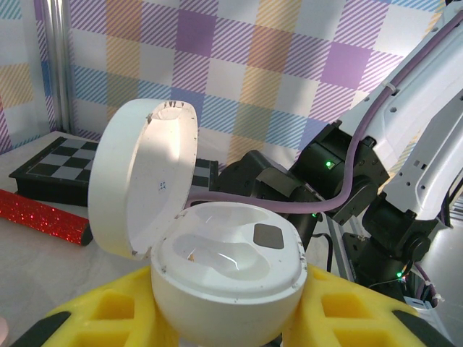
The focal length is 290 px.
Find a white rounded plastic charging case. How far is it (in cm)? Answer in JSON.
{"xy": [228, 267], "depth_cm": 7.3}
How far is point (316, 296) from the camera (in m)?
0.073
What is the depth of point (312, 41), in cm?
62.9
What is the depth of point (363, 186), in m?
0.269
